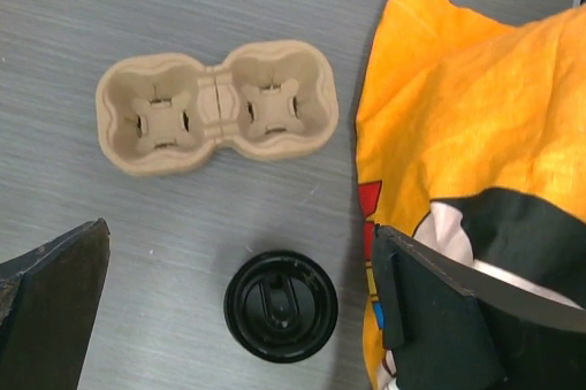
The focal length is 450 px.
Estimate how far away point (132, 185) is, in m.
0.45
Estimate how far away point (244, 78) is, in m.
0.43
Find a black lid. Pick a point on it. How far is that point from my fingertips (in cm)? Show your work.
Where the fingertips would meet: pixel (237, 234), depth ≈ 14.9 cm
Black lid: pixel (281, 304), depth ≈ 38.1 cm
Forward = object depth - fingertip depth = 38.1 - 14.9 = 23.2 cm
Right of the fingertips ≈ 3.3 cm
Down from the fingertips ≈ 8.7 cm
Total distance = sqrt(forward^2 + right^2 + down^2) = sqrt(23.2^2 + 3.3^2 + 8.7^2) = 25.0 cm
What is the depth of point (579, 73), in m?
0.28
